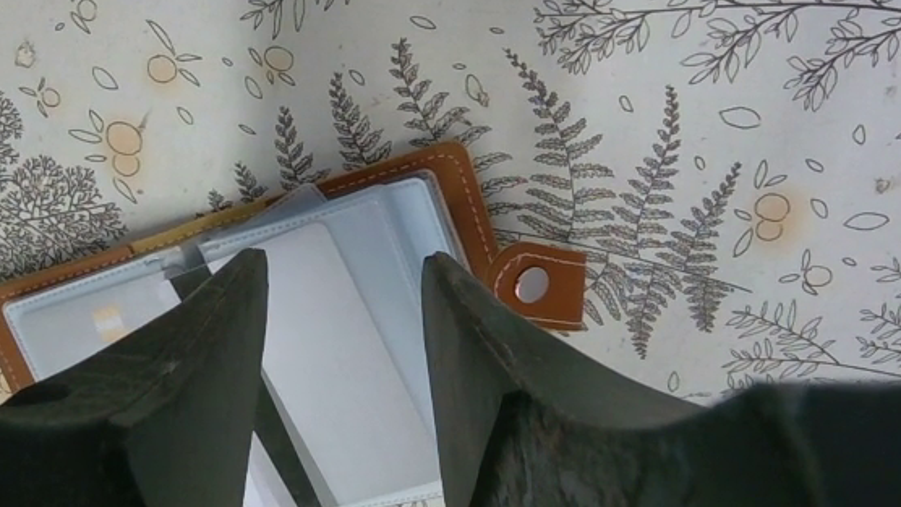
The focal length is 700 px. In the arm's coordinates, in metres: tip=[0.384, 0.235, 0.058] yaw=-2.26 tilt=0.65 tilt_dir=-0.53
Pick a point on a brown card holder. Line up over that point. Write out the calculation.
Brown card holder: at (443, 161)
Spot straight below the gripper: (361, 219)
Offset right in the picture ≈ 0.021 m
Offset up in the picture ≈ 0.014 m
Picture right, in the arm's axes = (cos(yaw), sin(yaw)) = (cos(-2.26), sin(-2.26)) = (-0.636, -0.772)
Picture up, in the arm's axes = (-sin(yaw), cos(yaw)) = (0.772, -0.636)
Move = offset right × picture right + offset up × picture up = 0.021 × (-0.636, -0.772) + 0.014 × (0.772, -0.636) = (-0.003, -0.025) m
Target = tip + move = (0.384, 0.235) + (-0.003, -0.025) = (0.381, 0.210) m
Length of the move = √((-0.003)² + (-0.025)²) = 0.025 m
Lined up already (within 0.02 m)? 0.025 ≥ 0.02, so no
